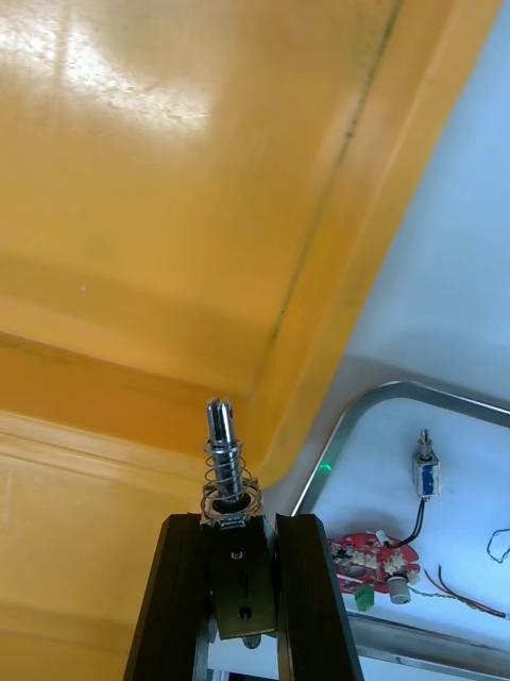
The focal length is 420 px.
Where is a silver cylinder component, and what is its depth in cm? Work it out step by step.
Position in the image: (398, 590)
Opposite edges: (388, 591), (408, 588)
Apparent span = sqrt((408 - 388)^2 + (591 - 588)^2) = 20 px
Real span: about 1.6 cm
Distance from the camera = focal length * real span / apparent span = 420 * 1.6 / 20 = 33.6 cm
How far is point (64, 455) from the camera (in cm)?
22.3
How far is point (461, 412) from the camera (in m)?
0.29
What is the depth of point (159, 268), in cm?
25.1
